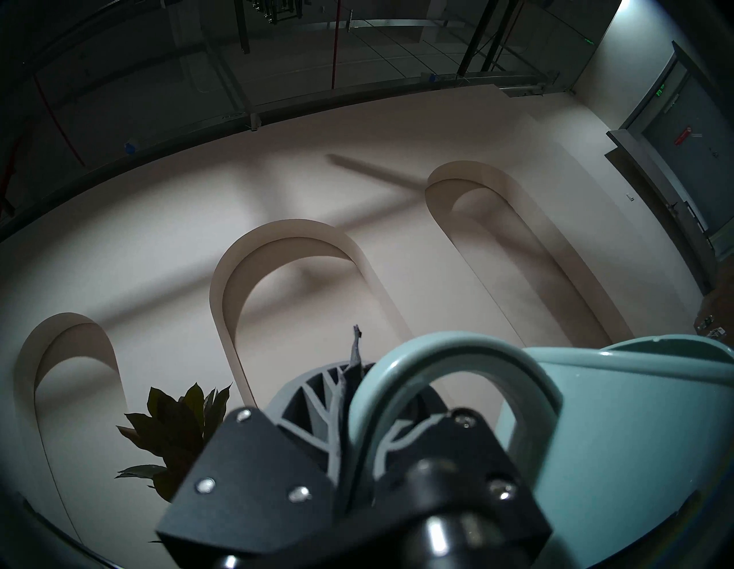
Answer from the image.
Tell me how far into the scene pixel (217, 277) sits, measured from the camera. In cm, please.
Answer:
139.3cm from the camera.
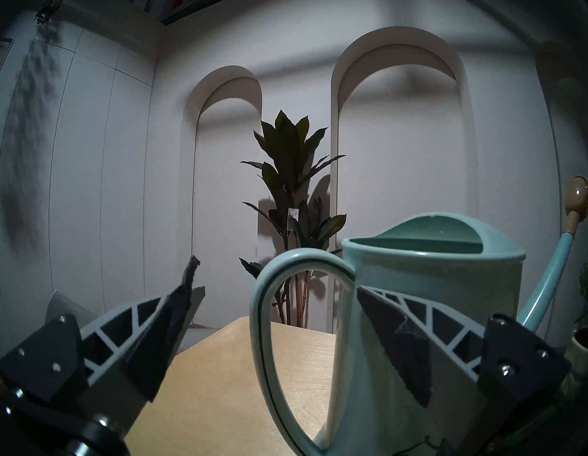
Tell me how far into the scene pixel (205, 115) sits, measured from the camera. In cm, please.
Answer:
197.3cm from the camera.
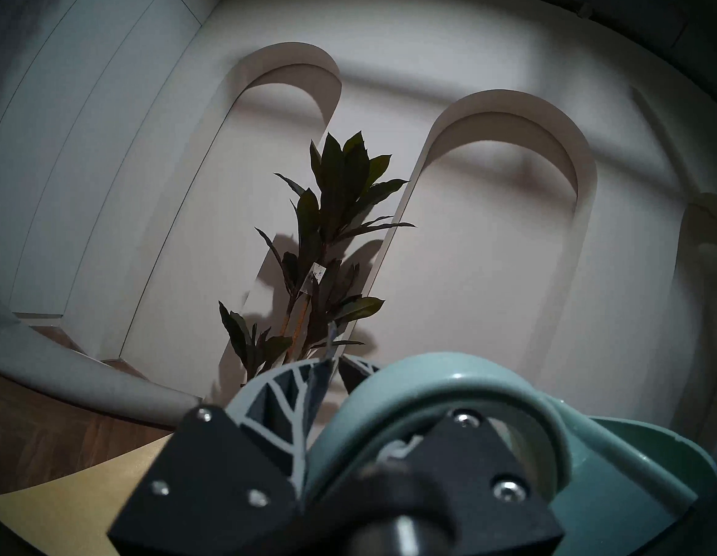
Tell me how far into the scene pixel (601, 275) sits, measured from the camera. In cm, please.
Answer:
117.8cm from the camera.
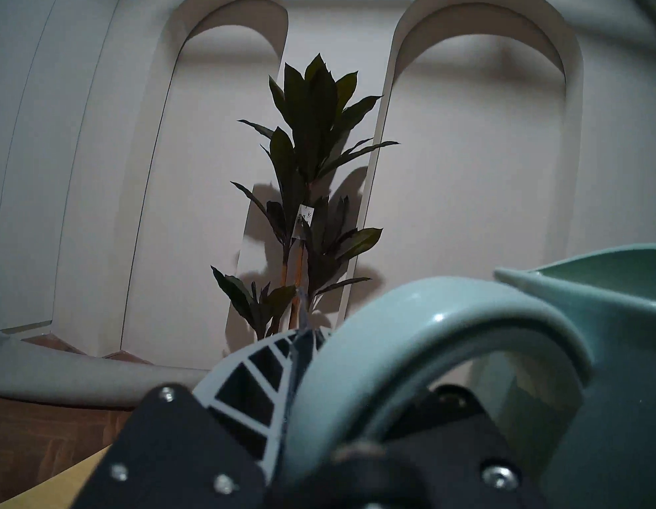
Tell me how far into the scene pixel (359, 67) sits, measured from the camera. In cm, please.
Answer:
132.1cm from the camera.
